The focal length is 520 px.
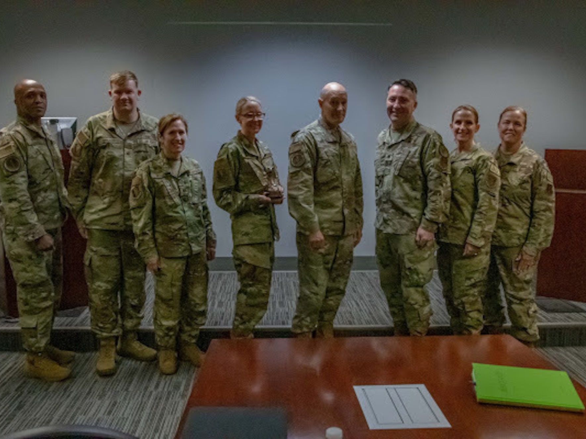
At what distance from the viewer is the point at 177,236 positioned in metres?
2.72

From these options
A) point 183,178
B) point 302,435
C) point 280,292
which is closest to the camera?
point 302,435

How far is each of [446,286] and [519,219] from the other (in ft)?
1.81

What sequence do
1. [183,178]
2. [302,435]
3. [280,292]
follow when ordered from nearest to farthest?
[302,435]
[183,178]
[280,292]

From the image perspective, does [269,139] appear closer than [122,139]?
No

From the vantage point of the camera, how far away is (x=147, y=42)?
448 centimetres

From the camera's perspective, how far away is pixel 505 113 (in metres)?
2.92

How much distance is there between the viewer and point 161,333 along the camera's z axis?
2827mm

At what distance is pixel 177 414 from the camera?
8.16ft

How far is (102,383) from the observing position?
9.13 feet

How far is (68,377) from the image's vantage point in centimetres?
283

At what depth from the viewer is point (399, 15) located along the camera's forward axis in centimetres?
453

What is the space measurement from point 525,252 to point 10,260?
278cm

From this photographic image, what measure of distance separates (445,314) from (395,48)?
7.74 ft

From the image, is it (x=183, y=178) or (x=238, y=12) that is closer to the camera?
(x=183, y=178)

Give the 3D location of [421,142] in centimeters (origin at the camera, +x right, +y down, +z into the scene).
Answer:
(68, -40, 278)

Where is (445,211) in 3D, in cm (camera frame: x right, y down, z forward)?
(81, -4, 279)

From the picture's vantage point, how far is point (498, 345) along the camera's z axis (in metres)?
1.90

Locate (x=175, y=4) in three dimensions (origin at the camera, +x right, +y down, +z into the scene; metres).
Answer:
(-1.00, -1.83, 4.44)

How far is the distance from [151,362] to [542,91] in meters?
4.03

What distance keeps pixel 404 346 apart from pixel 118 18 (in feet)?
12.6

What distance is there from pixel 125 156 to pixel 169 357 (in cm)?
113
